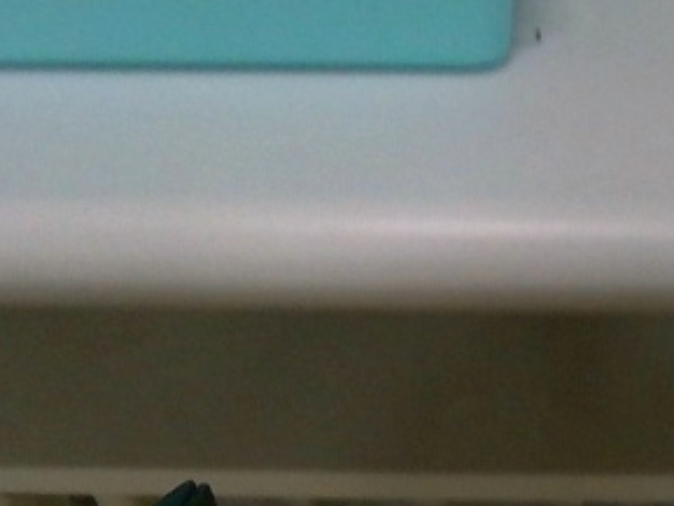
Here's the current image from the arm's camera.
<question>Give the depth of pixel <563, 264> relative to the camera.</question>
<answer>24.3 centimeters</answer>
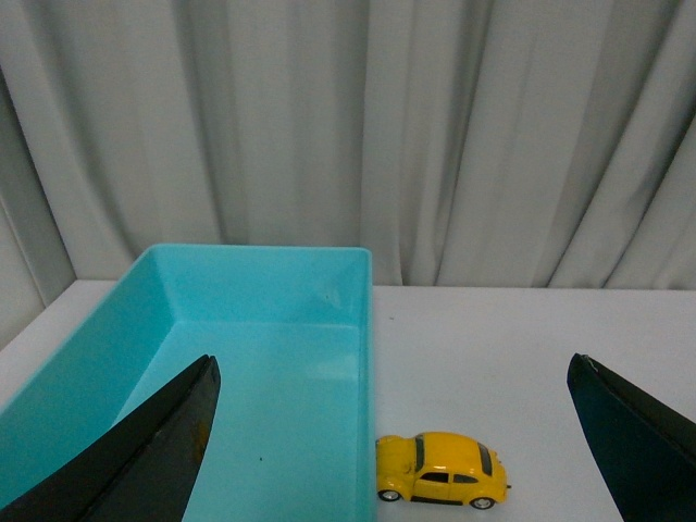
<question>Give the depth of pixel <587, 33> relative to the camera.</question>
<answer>39.3 centimeters</answer>
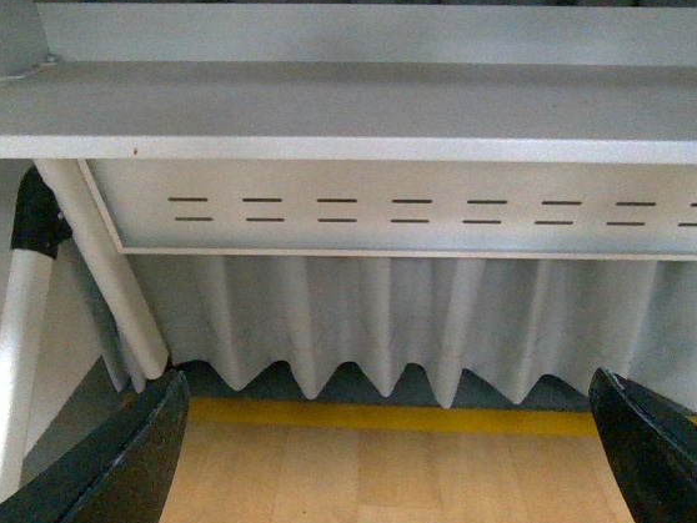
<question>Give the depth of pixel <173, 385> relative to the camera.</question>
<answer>9.2 centimeters</answer>
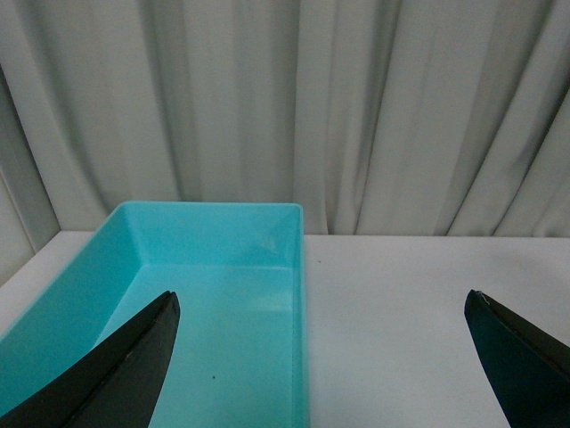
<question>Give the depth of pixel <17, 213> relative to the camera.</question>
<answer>50.3 centimeters</answer>
